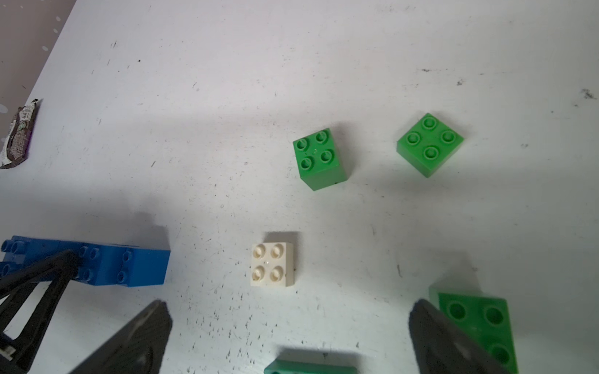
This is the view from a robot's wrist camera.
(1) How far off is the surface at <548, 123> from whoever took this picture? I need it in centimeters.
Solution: I'd estimate 18.2 cm.
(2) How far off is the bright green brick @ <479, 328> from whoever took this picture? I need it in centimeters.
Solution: I'd estimate 13.5 cm.
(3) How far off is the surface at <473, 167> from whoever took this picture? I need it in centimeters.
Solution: I'd estimate 19.0 cm.
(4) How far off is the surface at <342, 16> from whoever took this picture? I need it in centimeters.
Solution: I'd estimate 26.6 cm.
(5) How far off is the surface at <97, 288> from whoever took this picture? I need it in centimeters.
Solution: I'd estimate 28.2 cm.
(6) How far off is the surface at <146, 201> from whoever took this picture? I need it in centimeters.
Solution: I'd estimate 29.1 cm.
